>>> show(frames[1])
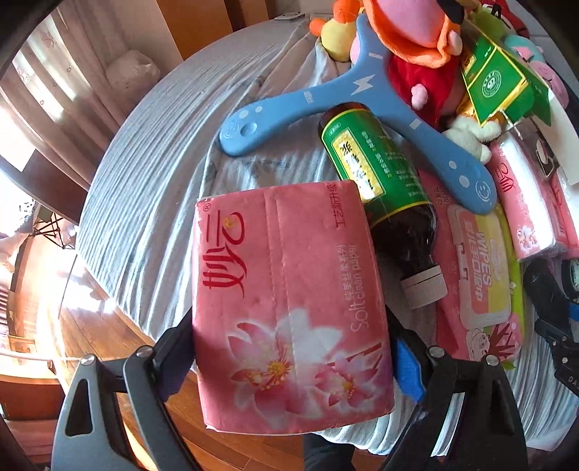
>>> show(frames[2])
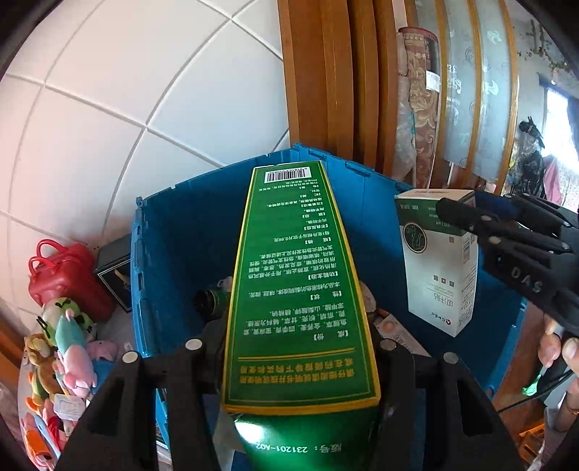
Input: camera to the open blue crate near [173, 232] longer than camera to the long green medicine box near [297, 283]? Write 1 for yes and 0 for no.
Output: 1
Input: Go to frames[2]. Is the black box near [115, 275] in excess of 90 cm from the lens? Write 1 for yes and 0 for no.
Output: 0
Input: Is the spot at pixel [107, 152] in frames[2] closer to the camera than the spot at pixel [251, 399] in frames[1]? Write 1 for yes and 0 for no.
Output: 0
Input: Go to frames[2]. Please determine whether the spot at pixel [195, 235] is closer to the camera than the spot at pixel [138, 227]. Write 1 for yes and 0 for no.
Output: 0
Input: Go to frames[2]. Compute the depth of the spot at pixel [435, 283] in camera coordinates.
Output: Approximately 17.7 cm.
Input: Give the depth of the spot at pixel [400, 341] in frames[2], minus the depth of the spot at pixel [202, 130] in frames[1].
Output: 13.5 cm.
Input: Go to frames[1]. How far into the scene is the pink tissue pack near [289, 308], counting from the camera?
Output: Approximately 8.7 cm.
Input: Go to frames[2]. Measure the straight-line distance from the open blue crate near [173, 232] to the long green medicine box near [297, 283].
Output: Approximately 44.4 cm.
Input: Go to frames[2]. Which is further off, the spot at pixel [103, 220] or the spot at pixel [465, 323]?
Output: The spot at pixel [103, 220].
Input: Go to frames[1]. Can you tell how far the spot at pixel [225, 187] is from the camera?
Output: Approximately 16.9 cm.
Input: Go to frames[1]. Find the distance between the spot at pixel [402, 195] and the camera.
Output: Approximately 11.1 cm.
